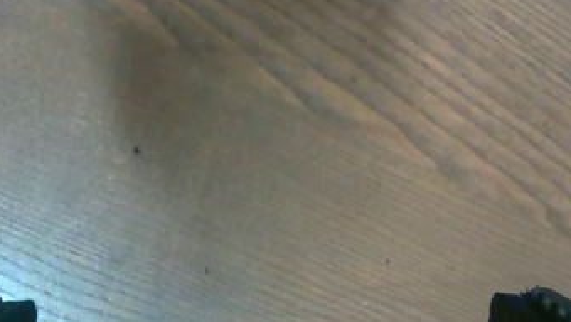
(1) What distance is point x=196, y=176 from the camera at? Give it in cm. Return JSON.
Solution: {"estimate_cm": 27.3}
(2) What distance is point x=144, y=169 from the camera at? Give it in cm. Return JSON.
Solution: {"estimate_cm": 26.5}
(3) What distance is point x=27, y=260 from the camera at? Give it in cm. Return JSON.
Solution: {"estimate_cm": 24.8}
(4) What distance is point x=341, y=105 from the camera at? Give it in cm. Return JSON.
Solution: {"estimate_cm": 29.9}
